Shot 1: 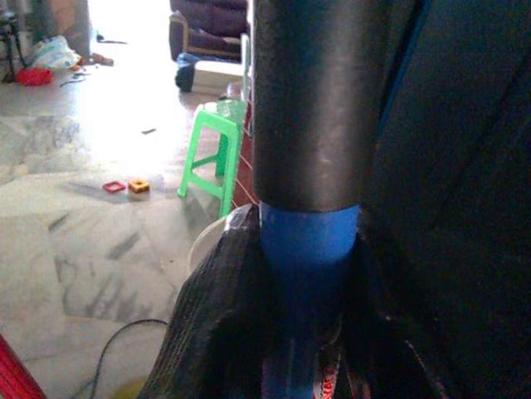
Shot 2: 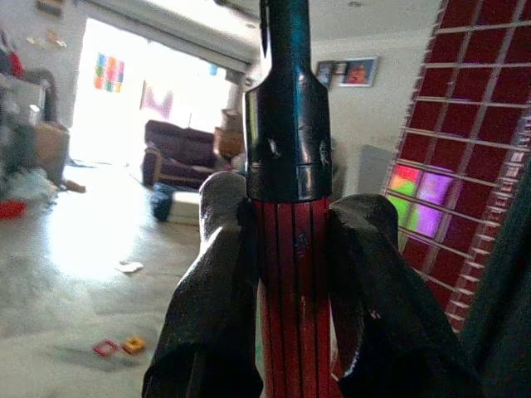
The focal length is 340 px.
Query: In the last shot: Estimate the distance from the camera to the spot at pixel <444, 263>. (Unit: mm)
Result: 498 millimeters.
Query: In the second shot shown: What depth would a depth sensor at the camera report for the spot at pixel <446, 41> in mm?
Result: 485 millimeters.
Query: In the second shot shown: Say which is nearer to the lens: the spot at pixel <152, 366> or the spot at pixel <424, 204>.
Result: The spot at pixel <152, 366>.
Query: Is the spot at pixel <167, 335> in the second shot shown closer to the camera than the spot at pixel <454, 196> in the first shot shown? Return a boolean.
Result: True
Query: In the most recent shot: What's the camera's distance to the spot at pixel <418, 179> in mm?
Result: 518 millimeters.
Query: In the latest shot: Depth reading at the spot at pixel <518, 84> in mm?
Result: 425 millimeters.
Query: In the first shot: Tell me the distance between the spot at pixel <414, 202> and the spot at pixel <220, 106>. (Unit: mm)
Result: 996 millimeters.
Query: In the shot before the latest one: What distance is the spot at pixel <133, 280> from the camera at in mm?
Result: 1027 millimeters.
